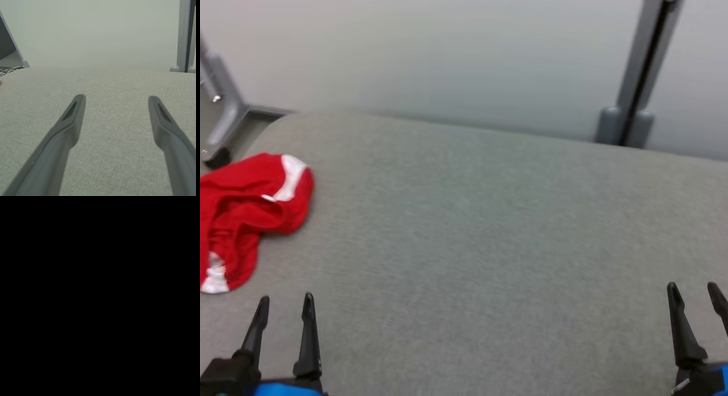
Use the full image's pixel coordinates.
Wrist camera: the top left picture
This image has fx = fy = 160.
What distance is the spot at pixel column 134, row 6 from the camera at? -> The distance from the camera to the spot at pixel column 134, row 6 is 58.2 cm.
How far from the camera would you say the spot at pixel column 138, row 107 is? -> The z-distance from the camera to the spot at pixel column 138, row 107 is 28.9 cm.
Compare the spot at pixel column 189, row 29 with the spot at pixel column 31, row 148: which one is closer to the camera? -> Checking the spot at pixel column 189, row 29 against the spot at pixel column 31, row 148, the one with less depth is the spot at pixel column 31, row 148.
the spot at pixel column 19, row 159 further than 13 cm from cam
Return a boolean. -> true
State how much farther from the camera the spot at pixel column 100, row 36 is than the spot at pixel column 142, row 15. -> The distance from the camera to the spot at pixel column 100, row 36 exceeds that to the spot at pixel column 142, row 15 by 15.1 cm.
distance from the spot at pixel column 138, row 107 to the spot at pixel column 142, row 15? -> The distance separating the spot at pixel column 138, row 107 and the spot at pixel column 142, row 15 is roughly 46.0 cm.
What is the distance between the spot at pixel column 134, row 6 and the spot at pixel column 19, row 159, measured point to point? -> Measured in 3D, the distance from the spot at pixel column 134, row 6 to the spot at pixel column 19, row 159 is 60.7 cm.
